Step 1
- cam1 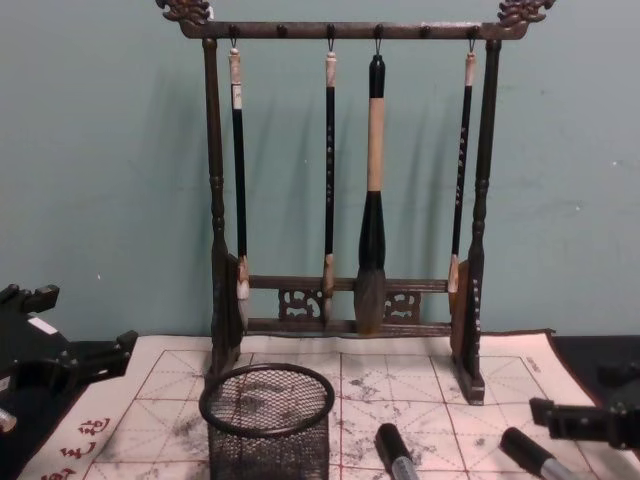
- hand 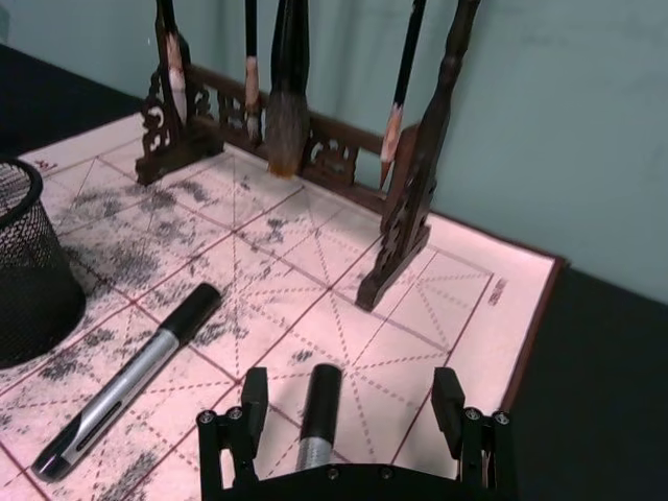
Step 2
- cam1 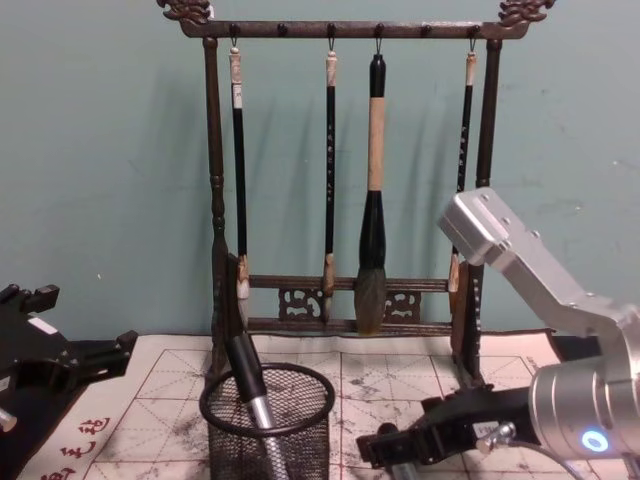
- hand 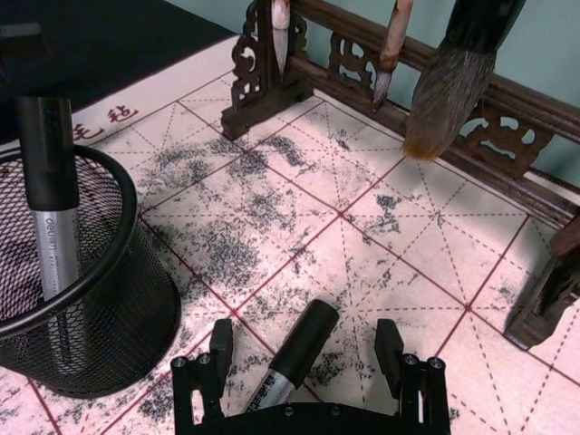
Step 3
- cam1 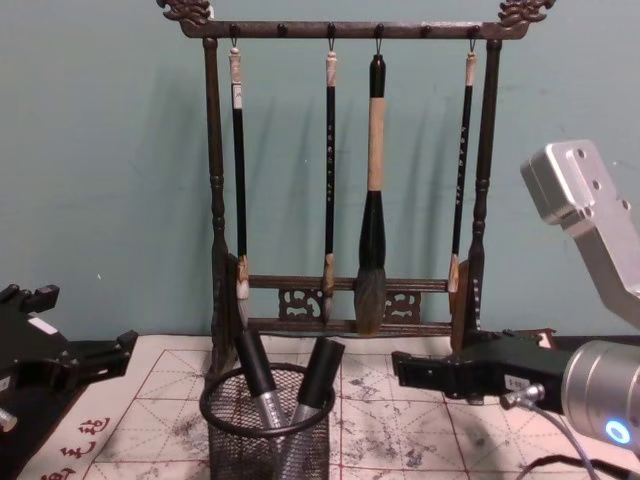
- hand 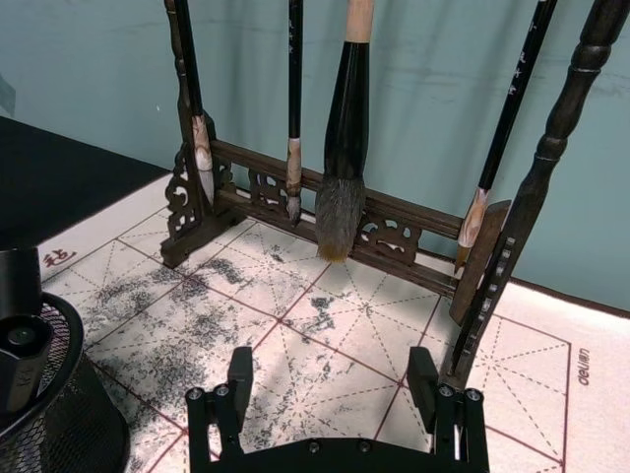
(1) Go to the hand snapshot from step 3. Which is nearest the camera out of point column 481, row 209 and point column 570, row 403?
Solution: Point column 481, row 209
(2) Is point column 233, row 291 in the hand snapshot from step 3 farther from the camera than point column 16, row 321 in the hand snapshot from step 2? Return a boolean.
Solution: True
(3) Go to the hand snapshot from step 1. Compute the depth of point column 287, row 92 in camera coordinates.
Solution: Roughly 27.1 cm
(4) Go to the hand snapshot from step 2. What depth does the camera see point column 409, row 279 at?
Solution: Roughly 22.2 cm
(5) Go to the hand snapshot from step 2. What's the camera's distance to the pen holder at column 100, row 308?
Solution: Roughly 13.2 cm
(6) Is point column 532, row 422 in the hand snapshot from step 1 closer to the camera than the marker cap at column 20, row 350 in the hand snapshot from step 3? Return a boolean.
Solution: False
